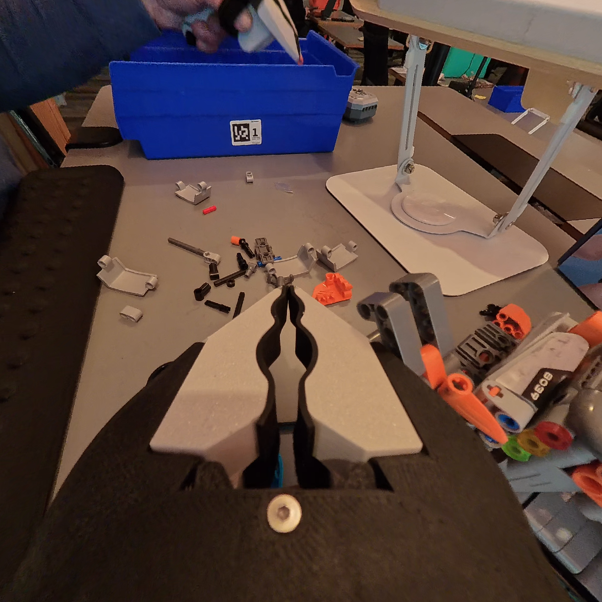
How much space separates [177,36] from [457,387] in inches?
24.10

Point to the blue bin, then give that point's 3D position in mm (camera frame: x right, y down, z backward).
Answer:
[230, 100], at (-86, -239, -354)

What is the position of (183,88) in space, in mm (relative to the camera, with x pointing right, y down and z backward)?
(-134, -239, -331)

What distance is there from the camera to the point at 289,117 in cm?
38.9

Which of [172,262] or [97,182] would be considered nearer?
[172,262]

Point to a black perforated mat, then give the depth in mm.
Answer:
(20, 307), 192 mm

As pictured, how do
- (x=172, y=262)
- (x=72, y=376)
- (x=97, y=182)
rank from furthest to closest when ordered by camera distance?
(x=97, y=182), (x=172, y=262), (x=72, y=376)

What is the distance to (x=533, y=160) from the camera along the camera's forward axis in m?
0.483

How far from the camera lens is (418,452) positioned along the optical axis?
6.4cm

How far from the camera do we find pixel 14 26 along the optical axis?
12.16 inches

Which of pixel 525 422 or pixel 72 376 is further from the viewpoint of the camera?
pixel 72 376

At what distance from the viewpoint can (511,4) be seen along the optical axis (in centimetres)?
19.0

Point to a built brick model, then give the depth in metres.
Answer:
(522,392), 0.093 metres

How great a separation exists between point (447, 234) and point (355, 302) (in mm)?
151

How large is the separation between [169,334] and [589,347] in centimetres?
23.2

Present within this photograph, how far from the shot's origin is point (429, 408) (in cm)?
7.4

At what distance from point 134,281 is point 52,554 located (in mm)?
232

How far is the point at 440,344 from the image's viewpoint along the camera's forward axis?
103 millimetres

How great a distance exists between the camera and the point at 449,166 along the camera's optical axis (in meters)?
0.445

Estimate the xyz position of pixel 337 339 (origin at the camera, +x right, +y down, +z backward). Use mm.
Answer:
(12, 13, -98)
